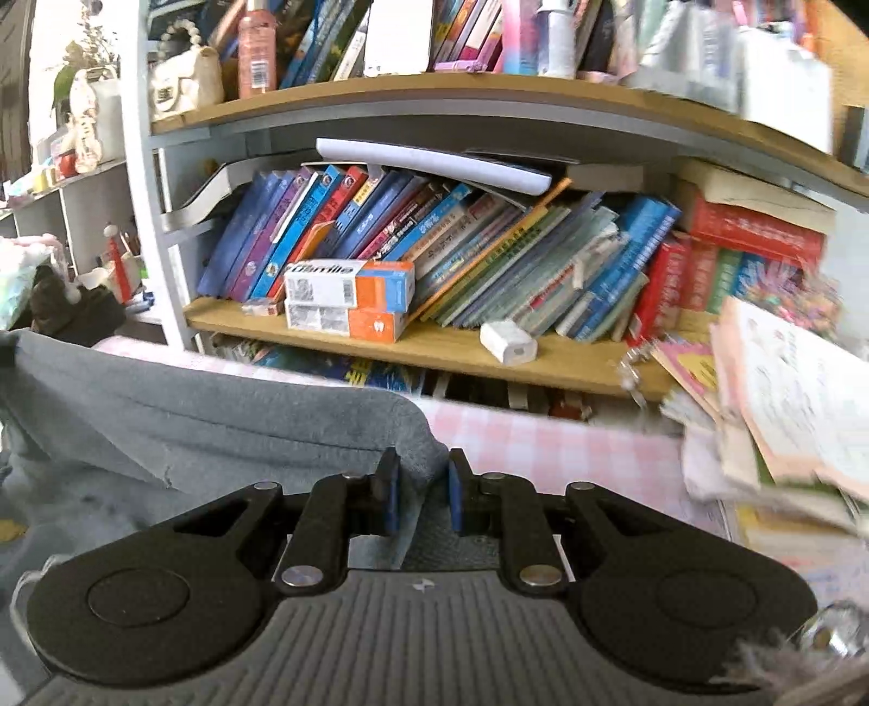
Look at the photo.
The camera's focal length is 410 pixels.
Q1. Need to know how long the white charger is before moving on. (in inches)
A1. 2.5 in

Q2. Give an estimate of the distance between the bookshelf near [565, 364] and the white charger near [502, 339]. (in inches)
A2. 3.1 in

